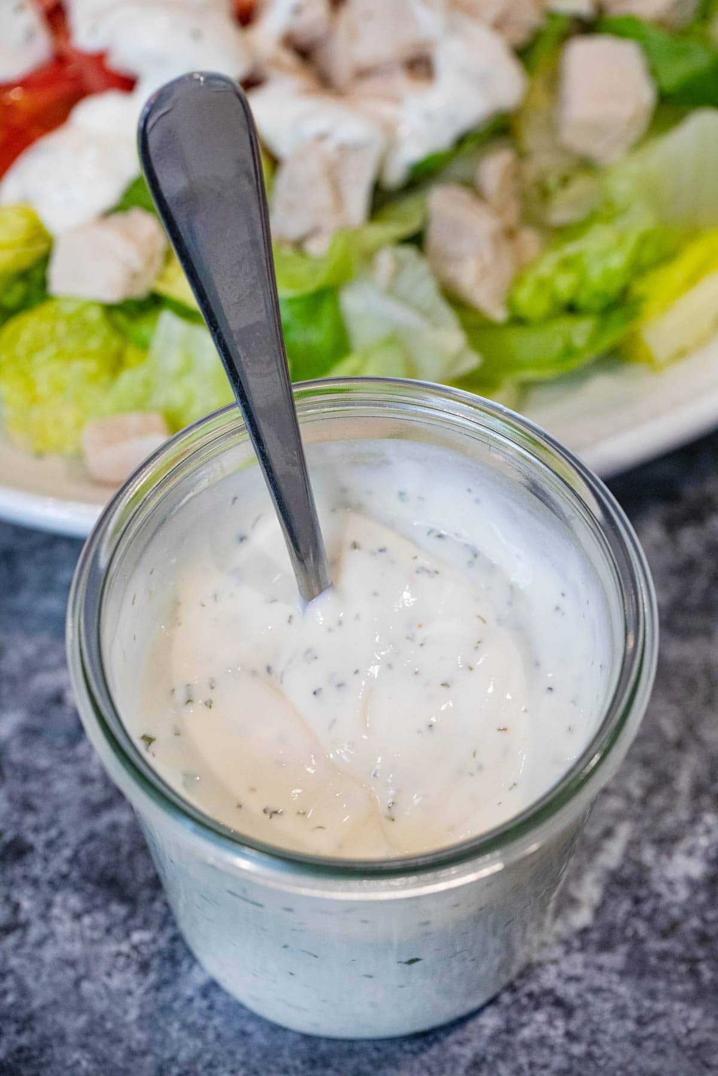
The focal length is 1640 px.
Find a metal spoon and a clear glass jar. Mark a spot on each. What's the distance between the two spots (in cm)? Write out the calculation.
Metal spoon: at (234, 279), depth ≈ 22.2 cm
Clear glass jar: at (359, 906), depth ≈ 22.1 cm
Gap in the image plane ≈ 8.7 cm
Depth gap = 22.2 − 22.1 = 0.1 cm
Distance = √(gap in the image plane² + depth gap²) = √(8.7² + 0.1²) = 8.7 cm
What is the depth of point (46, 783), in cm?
29.7
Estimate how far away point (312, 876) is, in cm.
21.4
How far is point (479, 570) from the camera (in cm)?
26.3
